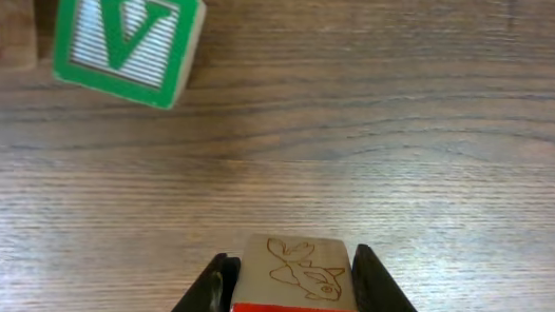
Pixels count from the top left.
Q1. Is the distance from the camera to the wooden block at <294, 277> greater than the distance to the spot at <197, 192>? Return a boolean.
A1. false

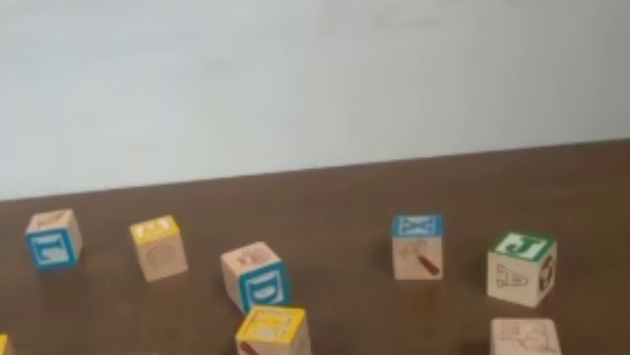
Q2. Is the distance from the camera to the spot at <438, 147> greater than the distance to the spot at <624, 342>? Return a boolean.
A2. true

